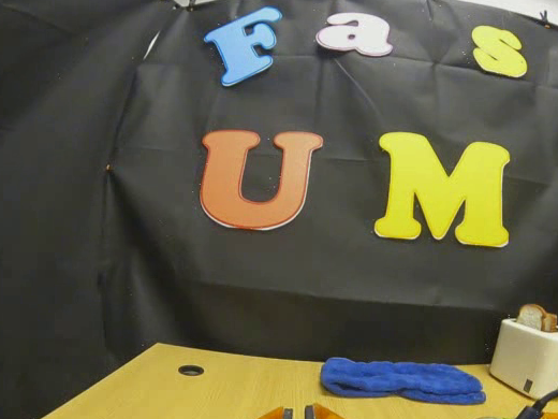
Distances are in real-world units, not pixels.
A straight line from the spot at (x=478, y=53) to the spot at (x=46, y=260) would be 130.6cm long.
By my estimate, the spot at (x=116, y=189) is 85.0cm from the camera.
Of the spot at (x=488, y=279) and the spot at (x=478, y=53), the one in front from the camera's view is the spot at (x=488, y=279).
